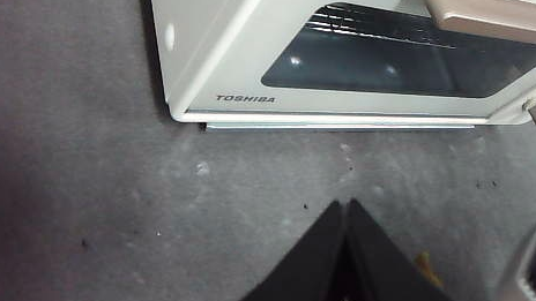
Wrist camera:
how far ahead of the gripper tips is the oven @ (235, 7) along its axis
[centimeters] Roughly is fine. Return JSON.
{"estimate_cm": 15}
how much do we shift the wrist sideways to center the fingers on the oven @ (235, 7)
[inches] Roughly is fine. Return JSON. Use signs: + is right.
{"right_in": -2}
